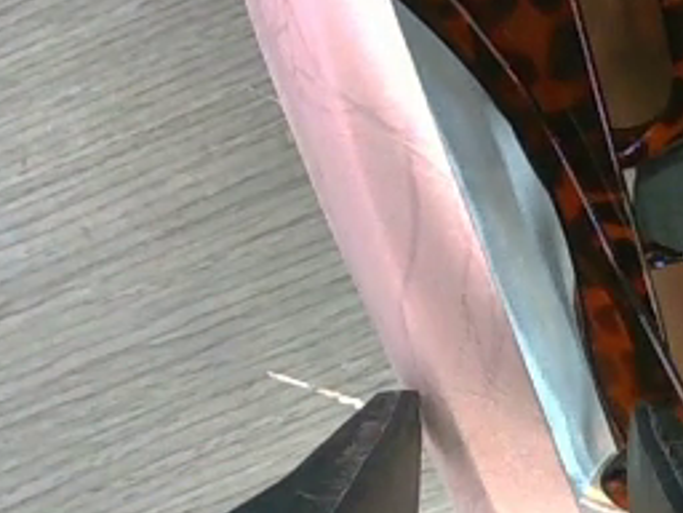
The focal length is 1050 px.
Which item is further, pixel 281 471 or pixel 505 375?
pixel 281 471

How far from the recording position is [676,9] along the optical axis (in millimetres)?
158

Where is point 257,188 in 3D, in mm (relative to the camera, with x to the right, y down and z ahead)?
(-16, -13, 211)

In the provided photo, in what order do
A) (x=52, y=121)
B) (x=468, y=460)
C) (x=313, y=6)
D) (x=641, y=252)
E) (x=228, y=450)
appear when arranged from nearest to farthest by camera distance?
(x=313, y=6) < (x=468, y=460) < (x=641, y=252) < (x=52, y=121) < (x=228, y=450)

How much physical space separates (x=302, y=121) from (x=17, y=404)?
125mm

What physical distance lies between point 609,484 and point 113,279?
106 mm

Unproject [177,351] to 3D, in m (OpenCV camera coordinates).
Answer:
(-0.033, 0.020, 0.226)

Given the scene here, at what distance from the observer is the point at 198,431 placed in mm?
234

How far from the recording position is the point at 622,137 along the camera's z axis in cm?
16.2

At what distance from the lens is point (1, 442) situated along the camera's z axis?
23.5 centimetres

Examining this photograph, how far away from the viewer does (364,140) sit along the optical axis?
12.5cm

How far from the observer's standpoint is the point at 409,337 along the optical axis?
0.137m

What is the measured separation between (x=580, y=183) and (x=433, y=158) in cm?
4.5

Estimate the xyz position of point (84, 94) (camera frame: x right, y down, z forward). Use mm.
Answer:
(-46, -29, 204)

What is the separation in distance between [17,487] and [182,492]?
0.035 m

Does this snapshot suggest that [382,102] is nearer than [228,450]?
Yes

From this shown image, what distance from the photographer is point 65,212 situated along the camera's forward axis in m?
0.214

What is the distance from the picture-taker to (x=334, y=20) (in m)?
0.120

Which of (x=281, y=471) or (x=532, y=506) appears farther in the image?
(x=281, y=471)

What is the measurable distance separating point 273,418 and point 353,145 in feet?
0.386

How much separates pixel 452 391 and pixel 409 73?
0.042m

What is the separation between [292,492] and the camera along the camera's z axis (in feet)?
0.348

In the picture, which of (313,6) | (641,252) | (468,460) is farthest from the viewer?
(641,252)
